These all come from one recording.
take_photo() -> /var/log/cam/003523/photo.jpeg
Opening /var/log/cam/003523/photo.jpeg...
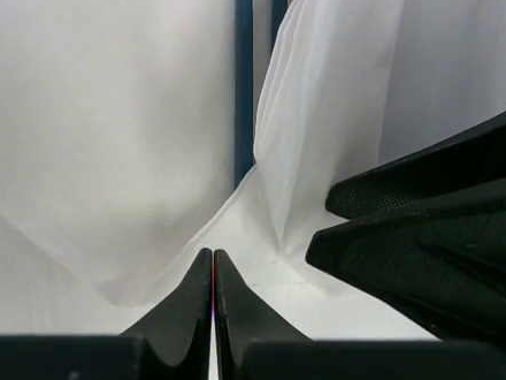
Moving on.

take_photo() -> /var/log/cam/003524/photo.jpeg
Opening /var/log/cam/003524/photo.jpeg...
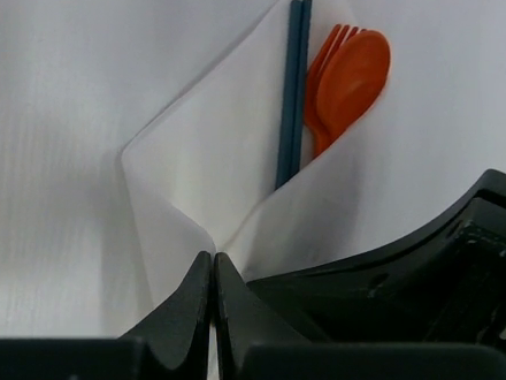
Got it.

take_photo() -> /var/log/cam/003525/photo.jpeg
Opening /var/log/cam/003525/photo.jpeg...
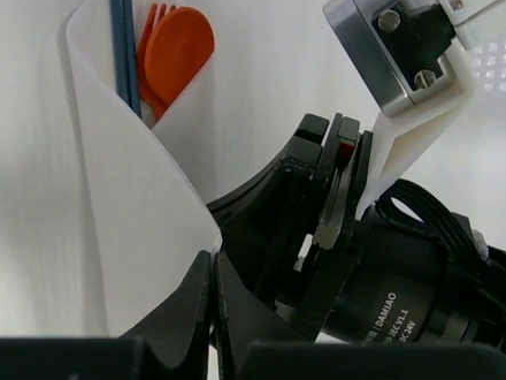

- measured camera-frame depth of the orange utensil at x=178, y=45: 23 centimeters
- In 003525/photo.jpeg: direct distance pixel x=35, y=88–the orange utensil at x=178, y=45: 7 centimeters
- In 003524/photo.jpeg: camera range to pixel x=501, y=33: 28 centimeters
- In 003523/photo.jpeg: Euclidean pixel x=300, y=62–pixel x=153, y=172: 7 centimeters
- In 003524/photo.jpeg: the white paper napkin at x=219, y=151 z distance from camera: 20 centimeters
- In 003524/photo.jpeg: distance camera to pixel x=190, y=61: 19 centimeters
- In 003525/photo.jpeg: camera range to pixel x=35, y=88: 19 centimeters
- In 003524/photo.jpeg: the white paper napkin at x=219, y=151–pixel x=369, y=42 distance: 9 centimeters
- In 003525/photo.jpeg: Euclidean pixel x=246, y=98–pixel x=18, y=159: 13 centimeters
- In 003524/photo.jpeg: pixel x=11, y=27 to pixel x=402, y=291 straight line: 16 centimeters
